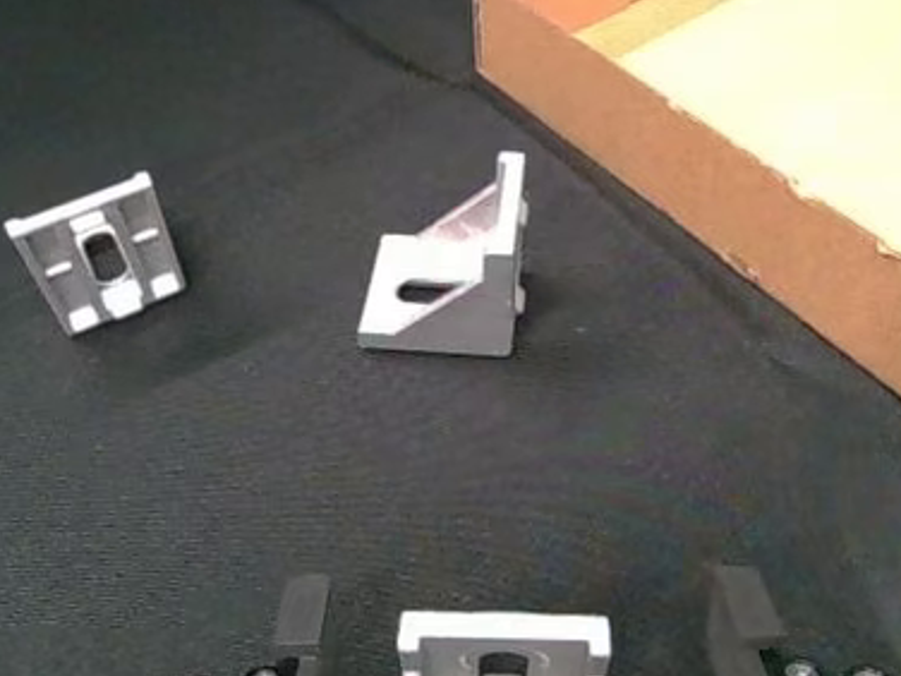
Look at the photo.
(1) How about the bracket near [99, 252], does it exceed 80mm across? (yes/no)
Solution: no
(2) How far does the camera sit from the bracket near [99, 252] in millimetres? A rough figure will do.
Solution: 241
